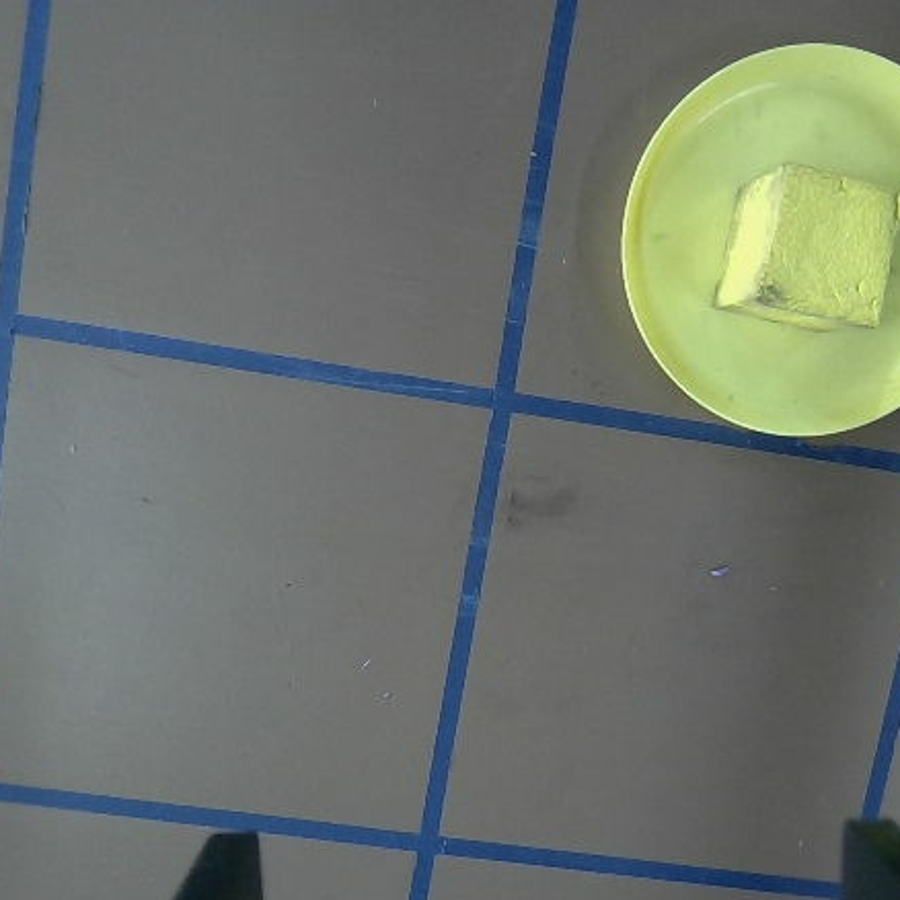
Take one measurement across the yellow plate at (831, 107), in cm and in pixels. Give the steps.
Actual size ≈ 18.6 cm
Opposite edges: (808, 46), (808, 434)
Apparent size = 434 − 46 = 388 px
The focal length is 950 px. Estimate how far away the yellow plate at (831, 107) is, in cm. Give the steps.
Depth = focal length × actual size / apparent size = 950 × 18.6 / 388 = 45.5 cm
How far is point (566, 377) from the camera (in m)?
0.48
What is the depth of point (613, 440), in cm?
48.7
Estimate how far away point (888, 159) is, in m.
0.47
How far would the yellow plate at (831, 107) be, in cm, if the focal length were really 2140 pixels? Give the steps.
Depth = focal length × actual size / apparent size = 2140 × 18.6 / 388 = 102.6 cm
